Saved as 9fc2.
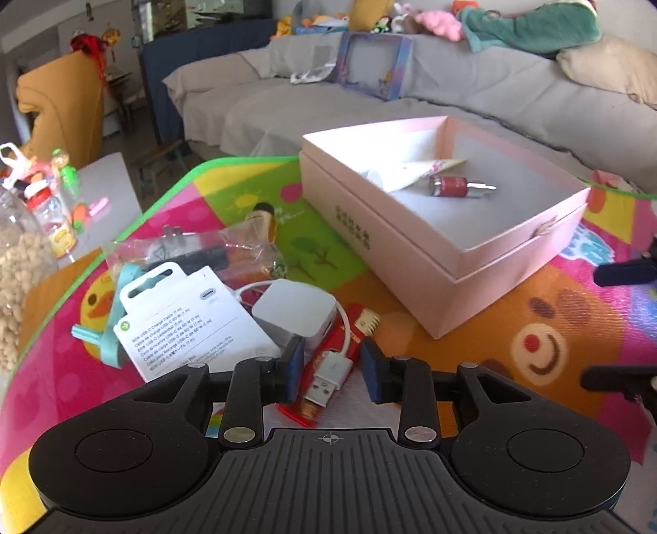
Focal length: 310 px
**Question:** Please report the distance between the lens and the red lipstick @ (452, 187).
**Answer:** ~28.8 cm

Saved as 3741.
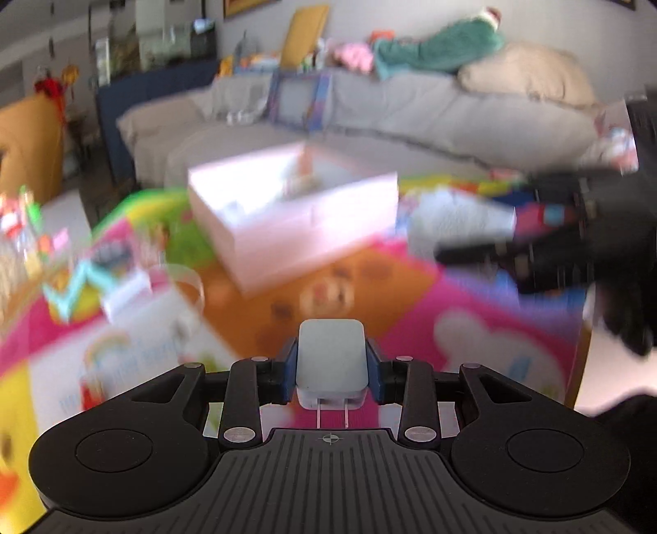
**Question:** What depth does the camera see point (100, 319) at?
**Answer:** ~24.2 cm

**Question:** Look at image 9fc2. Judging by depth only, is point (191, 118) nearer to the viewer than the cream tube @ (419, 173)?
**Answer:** Nope

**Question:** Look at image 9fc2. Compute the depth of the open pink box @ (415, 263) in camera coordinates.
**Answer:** ~17.0 cm

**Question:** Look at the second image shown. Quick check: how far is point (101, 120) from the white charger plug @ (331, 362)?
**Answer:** ~232.7 cm

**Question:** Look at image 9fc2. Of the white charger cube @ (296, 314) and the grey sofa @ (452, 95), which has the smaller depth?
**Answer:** The white charger cube

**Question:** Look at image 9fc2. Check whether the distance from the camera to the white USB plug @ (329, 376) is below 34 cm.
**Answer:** Yep

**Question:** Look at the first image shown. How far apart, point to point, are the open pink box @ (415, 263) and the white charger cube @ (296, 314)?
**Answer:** ~7.3 cm

